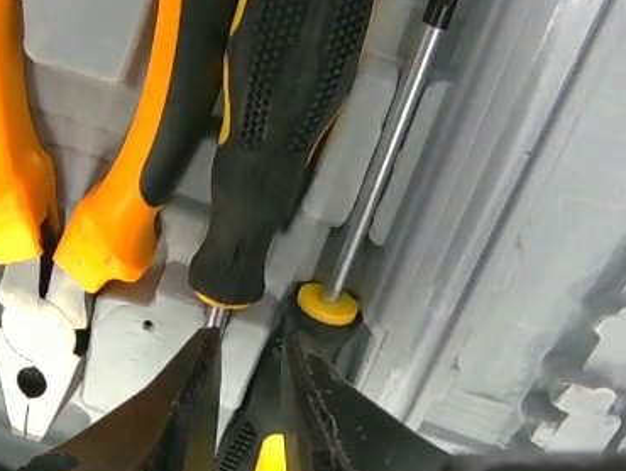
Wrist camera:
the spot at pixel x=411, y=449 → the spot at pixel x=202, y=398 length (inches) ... 1.7
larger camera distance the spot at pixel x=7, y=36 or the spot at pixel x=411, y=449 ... spot at pixel x=7, y=36
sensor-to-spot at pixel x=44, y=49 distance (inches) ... 5.2
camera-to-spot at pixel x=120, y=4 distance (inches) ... 5.1
